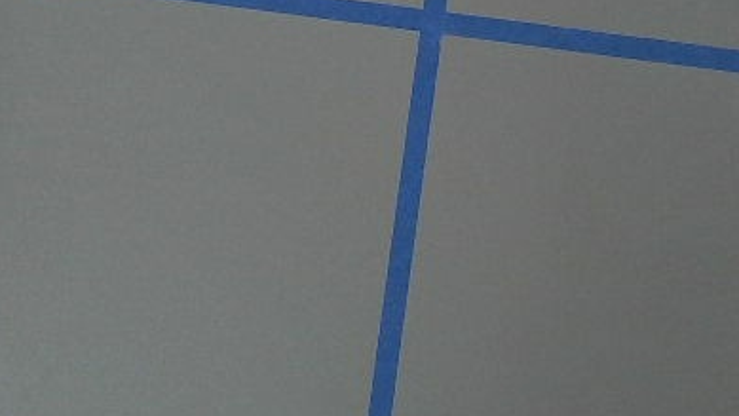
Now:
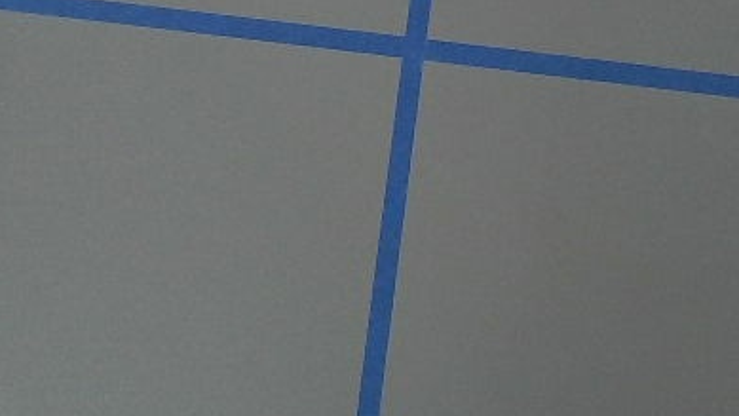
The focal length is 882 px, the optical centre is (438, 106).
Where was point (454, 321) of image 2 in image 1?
[471, 305]
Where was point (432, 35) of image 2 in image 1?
[451, 8]
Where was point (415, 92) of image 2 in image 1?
[432, 67]
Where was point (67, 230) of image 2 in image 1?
[72, 207]
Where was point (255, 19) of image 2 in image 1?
out of view
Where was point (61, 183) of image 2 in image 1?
[66, 158]
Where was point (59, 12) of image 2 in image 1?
out of view
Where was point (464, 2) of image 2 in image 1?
out of view
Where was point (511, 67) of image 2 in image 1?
[534, 42]
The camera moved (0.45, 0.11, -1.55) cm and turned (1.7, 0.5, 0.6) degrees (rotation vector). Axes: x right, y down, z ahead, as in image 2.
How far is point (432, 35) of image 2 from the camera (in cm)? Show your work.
Same point in image 1: (451, 8)
Lens distortion: small
Without the rotation = (451, 8) rotated by (-1.7, -0.5, -0.6) degrees = (442, 34)
Disparity in x = 442 - 432 = 10 px
Pixels from centre = 442 - 438 = 4 px
Depth = (focal length * move right - pixels from centre * move ahead) / disparity = (882 * 0.45 - 4 * (-1.55)) / 10 = (396.9 - (-6.2)) / 10 = 403.1 / 10 = 40.3 cm
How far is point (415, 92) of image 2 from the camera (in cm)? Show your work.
Same point in image 1: (432, 67)
Lens distortion: small
Without the rotation = (432, 67) rotated by (-1.7, -0.5, -0.6) degrees = (424, 93)
Disparity in x = 424 - 415 = 9 px, too small to triangulate
Depth ≈ 39.5 cm
